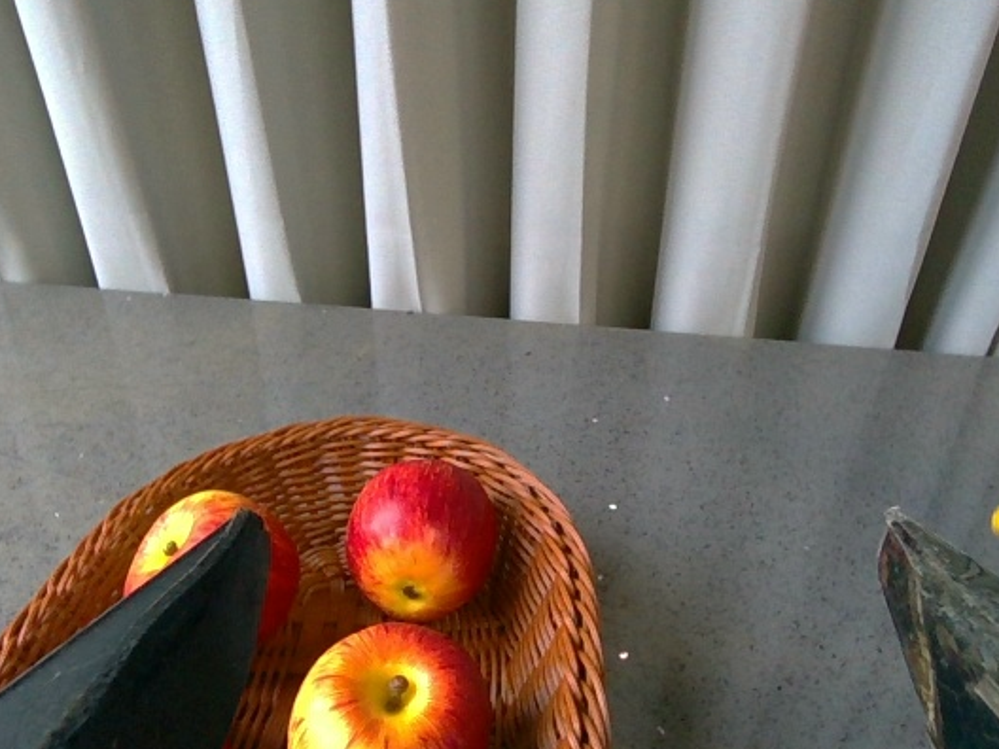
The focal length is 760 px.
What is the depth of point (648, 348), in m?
0.646
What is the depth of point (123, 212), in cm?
66.6
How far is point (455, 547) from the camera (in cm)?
33.5
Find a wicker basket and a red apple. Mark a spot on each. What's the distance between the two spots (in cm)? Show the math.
Wicker basket: pixel (530, 628), depth ≈ 33.7 cm
Red apple: pixel (392, 708), depth ≈ 25.7 cm
Difference in the image plane ≈ 5.1 cm
Depth difference = 33.7 - 25.7 = 8.0 cm
Straight-line distance = √(difference in the image plane² + depth difference²) = √(5.1² + 8.0²) = 9.5 cm
